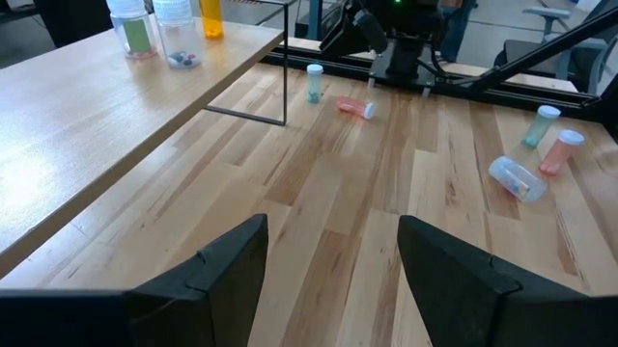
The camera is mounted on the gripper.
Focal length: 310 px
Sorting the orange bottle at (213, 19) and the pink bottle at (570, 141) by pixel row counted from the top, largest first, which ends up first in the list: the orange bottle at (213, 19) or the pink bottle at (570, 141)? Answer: the pink bottle
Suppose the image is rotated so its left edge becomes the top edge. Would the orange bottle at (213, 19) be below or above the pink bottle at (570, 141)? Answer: above
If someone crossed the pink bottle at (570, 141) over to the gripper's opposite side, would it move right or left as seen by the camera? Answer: left
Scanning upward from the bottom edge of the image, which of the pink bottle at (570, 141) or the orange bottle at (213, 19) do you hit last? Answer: the orange bottle
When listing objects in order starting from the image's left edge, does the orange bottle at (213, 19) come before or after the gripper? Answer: before
